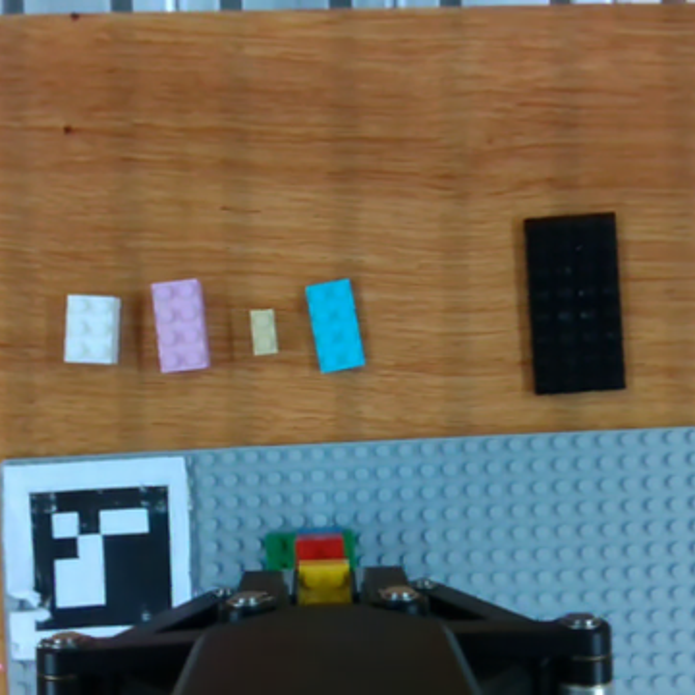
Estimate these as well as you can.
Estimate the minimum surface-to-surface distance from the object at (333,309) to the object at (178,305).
36 mm.

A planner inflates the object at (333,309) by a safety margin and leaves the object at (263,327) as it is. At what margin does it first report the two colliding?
12 mm.

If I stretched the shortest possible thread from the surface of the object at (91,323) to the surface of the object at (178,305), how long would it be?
13 mm.

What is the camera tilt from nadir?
1°.

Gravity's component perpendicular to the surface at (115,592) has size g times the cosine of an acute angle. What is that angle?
1°.

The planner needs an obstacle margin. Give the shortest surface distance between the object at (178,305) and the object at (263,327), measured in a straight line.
15 mm.

